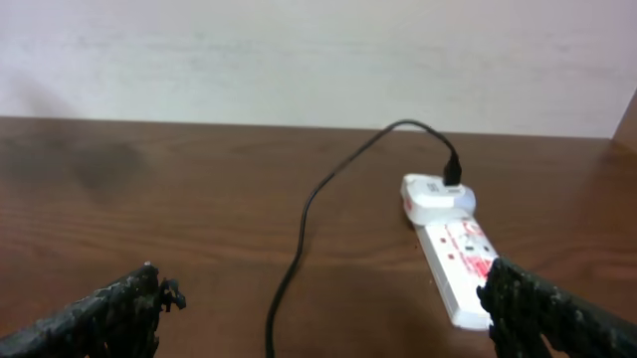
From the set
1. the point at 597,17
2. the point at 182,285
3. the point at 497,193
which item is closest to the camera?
the point at 182,285

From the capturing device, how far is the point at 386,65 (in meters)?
0.563

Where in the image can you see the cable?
(301,239)

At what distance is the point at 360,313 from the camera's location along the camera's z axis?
27.9cm

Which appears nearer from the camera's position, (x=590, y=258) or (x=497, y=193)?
(x=590, y=258)

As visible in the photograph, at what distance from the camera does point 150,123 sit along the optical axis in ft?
2.059

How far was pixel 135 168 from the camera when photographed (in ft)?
1.582

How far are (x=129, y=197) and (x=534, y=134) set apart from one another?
2.333 ft

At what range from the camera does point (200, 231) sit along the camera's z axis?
0.367 metres

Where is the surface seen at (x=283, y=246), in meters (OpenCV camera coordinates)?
(-0.035, 0.074, 0.348)

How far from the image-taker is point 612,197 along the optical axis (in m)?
0.448

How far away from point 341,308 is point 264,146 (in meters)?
0.337

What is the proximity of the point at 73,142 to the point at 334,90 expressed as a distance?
18.40 inches

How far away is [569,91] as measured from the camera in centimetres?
58.1

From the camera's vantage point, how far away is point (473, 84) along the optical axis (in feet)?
1.893

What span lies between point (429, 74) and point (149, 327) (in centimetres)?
58.7

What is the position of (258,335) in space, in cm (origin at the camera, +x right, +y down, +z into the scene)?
(-4.6, 12.8, 26.0)

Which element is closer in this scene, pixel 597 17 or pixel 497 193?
pixel 497 193
